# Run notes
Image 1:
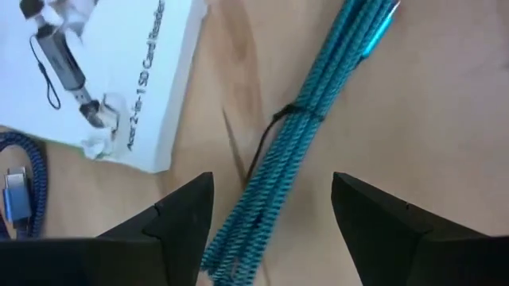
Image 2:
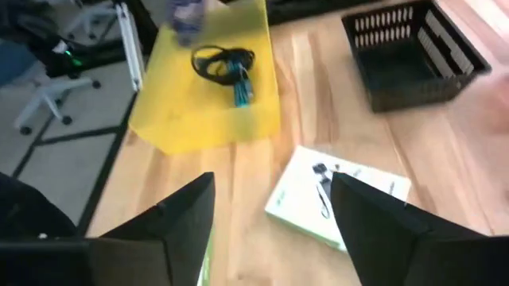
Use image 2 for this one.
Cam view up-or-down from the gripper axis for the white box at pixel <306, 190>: down
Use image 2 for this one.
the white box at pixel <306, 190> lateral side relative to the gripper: right
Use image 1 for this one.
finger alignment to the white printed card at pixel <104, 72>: 8cm to the left / 4cm up
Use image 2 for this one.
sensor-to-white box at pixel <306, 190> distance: 26cm
